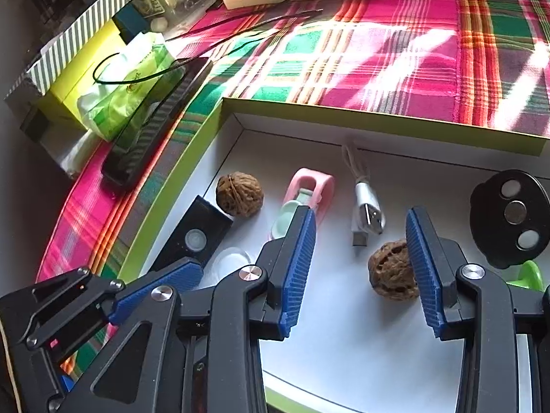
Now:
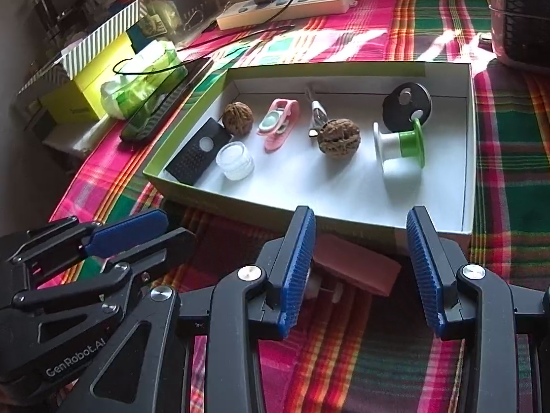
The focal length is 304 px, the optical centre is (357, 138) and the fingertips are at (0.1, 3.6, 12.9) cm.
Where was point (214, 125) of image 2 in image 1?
[206, 209]
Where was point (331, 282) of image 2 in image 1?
out of view
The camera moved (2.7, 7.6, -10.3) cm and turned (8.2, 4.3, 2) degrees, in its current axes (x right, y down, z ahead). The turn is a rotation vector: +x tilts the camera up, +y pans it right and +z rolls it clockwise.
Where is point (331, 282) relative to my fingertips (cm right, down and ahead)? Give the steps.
Match in image 1: out of view, so can't triangulate
Depth: about 15.4 cm
Right of the camera: about -1.4 cm
Down from the camera: about 7.9 cm
From the fingertips = (right, down, depth) - fingertips = (-1.4, 7.9, 15.4) - (0.1, 3.6, 12.9) = (-1.5, 4.3, 2.5) cm
Between the fingers? no
